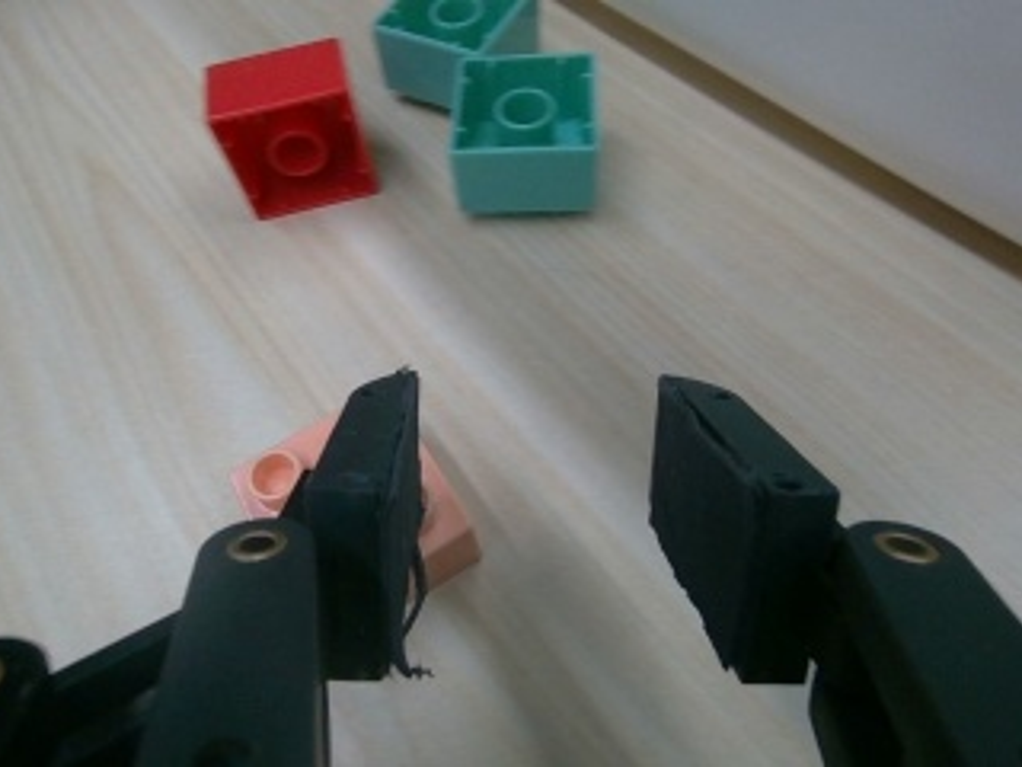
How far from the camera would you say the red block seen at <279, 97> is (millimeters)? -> Somewhere near 149 millimeters.
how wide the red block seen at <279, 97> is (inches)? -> About 1.1 inches, judging by the image.
